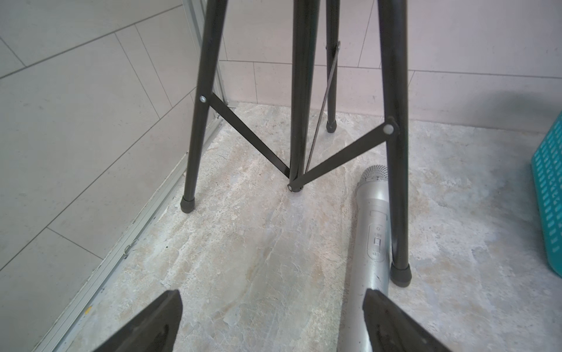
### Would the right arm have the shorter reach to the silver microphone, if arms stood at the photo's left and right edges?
yes

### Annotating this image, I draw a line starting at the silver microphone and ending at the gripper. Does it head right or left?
left

